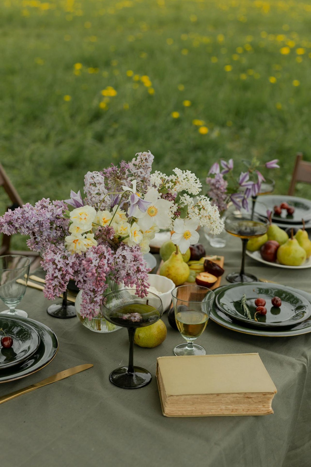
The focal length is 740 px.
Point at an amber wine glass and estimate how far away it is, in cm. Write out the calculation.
Location: (131, 320)
Edge pixels: (130, 388), (132, 290)
Span in pixels = sqrt((132 - 130)^2 + (388 - 290)^2) = 98 px
Physical span ≈ 16.5 cm
Distance = focal length * physical span / span in pixels = 740 * 16.5 / 98 = 124.6 cm
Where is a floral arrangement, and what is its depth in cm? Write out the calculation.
Location: (235, 184)
Edge pixels: (208, 194), (278, 165)
Span in pixels = sqrt((278 - 208)^2 + (194 - 165)^2) = 76 px
Physical span ≈ 17.8 cm
Distance = focal length * physical span / span in pixels = 740 * 17.8 / 76 = 173.3 cm
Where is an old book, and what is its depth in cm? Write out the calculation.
Location: (215, 385)
Edge pixels: (158, 384), (275, 388)
Span in pixels = sqrt((275 - 158)^2 + (388 - 384)^2) = 117 px
Physical span ≈ 18.9 cm
Distance = focal length * physical span / span in pixels = 740 * 18.9 / 117 = 119.5 cm
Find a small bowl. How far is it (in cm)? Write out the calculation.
Location: (162, 288)
Edge pixels: (155, 274), (170, 304)
Span in pixels = sqrt((170 - 155)^2 + (304 - 274)^2) = 34 px
Physical span ≈ 6.9 cm
Distance = focal length * physical span / span in pixels = 740 * 6.9 / 34 = 150.2 cm
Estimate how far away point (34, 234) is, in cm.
128.0
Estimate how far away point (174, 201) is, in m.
1.306
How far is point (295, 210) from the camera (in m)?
2.013
